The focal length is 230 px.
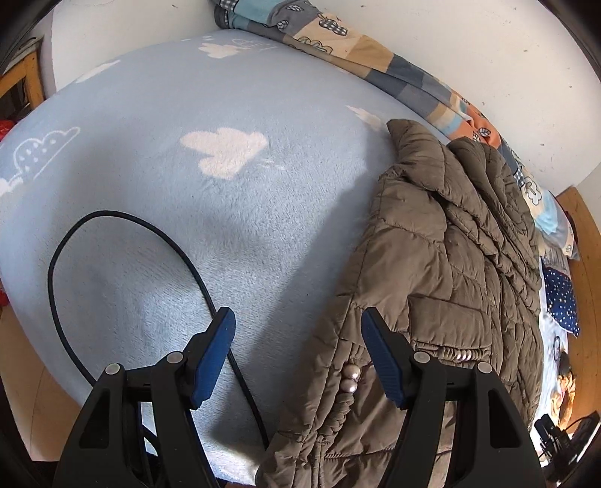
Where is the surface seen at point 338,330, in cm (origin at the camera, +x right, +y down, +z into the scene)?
(2.5, 5.1, 14.1)

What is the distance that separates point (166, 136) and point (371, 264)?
0.827ft

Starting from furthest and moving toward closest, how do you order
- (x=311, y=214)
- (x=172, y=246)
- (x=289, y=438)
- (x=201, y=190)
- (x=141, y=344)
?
(x=311, y=214) → (x=201, y=190) → (x=172, y=246) → (x=141, y=344) → (x=289, y=438)

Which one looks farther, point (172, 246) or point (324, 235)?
point (324, 235)

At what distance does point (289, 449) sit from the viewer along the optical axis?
9.9cm

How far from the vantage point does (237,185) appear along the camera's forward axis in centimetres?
21.0

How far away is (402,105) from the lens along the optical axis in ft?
1.801

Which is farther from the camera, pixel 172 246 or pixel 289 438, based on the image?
pixel 172 246

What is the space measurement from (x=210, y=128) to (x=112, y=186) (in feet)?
0.433

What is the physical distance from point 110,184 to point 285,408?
244 millimetres

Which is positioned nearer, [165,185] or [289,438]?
[289,438]

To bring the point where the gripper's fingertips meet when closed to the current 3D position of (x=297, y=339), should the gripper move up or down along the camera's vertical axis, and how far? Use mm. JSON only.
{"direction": "down", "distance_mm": 32}

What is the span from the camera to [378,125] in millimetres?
391

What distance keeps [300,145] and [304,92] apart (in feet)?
0.590

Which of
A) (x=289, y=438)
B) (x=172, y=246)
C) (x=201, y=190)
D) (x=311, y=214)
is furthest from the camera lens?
(x=311, y=214)

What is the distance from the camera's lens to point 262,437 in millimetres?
126

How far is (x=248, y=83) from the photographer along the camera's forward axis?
0.312 metres

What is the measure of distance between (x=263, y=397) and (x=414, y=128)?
0.397m

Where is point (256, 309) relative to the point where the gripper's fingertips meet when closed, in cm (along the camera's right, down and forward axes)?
(-3.2, 0.9, 3.7)

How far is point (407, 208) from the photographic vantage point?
0.219 metres

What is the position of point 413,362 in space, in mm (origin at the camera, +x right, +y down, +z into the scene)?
(40, 39, 67)

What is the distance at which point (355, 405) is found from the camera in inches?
4.92

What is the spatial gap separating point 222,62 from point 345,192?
1.257 feet

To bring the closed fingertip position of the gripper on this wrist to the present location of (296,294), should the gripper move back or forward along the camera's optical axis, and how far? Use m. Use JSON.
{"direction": "forward", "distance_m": 0.053}

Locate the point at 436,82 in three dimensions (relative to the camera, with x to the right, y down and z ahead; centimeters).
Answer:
(44.6, -54.9, 49.9)

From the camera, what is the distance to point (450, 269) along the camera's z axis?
208mm

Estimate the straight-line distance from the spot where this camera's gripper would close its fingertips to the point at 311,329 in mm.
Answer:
52
